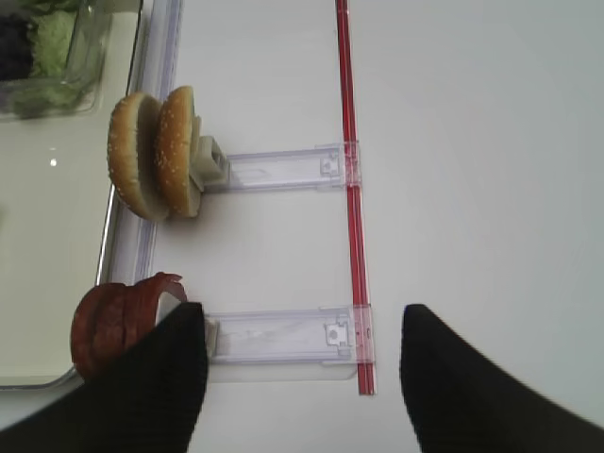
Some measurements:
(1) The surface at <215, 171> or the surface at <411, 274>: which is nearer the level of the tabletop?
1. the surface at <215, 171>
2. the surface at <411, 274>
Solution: 2
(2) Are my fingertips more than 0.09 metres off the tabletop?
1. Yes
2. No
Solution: 1
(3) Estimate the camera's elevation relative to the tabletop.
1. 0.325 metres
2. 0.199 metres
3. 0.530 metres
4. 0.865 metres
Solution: 1
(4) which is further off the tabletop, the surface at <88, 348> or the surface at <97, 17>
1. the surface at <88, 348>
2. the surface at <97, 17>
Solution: 1
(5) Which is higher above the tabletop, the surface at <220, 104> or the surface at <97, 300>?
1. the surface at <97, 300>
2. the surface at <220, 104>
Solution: 1
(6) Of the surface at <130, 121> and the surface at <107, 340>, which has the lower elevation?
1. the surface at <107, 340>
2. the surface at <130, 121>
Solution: 1
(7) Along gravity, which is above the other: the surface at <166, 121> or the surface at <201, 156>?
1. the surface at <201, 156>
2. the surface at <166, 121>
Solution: 2
